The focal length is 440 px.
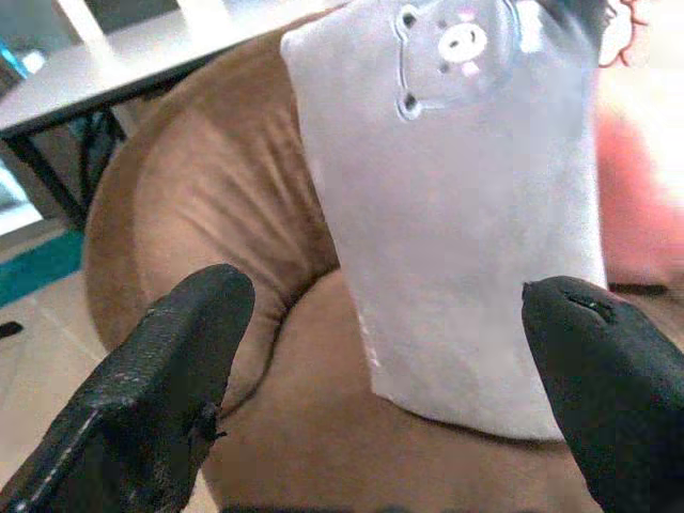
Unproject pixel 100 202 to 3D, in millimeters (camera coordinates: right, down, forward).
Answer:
(-318, -70, 560)

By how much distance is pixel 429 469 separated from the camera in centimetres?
46.7

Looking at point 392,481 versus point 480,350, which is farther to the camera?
point 392,481

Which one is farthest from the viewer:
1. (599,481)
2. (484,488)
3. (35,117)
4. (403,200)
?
(35,117)

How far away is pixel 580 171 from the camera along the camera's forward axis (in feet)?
0.974

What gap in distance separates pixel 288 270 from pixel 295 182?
14.3cm

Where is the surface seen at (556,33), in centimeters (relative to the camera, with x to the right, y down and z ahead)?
(12.7, -13.4, 26.1)

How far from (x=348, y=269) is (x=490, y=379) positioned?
16.8 cm

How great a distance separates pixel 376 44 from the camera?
305mm

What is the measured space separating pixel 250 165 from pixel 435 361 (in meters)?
0.403

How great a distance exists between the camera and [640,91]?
1.504ft

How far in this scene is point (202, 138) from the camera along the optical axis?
0.625 meters

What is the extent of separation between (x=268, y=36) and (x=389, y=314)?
518 mm

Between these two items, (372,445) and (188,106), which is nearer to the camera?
(372,445)

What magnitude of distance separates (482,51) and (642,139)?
300 millimetres

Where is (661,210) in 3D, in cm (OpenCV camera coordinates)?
(35.0, -5.1, 48.1)

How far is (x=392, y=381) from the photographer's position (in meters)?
0.483

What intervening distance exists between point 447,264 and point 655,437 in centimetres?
29.9

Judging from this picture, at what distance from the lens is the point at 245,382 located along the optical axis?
600 mm

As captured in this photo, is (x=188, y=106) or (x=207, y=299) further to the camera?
(x=188, y=106)

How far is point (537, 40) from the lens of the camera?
262mm

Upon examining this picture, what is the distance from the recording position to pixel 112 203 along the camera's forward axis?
55.2 cm

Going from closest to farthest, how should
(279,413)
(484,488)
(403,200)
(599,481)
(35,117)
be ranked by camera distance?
(599,481), (403,200), (484,488), (279,413), (35,117)
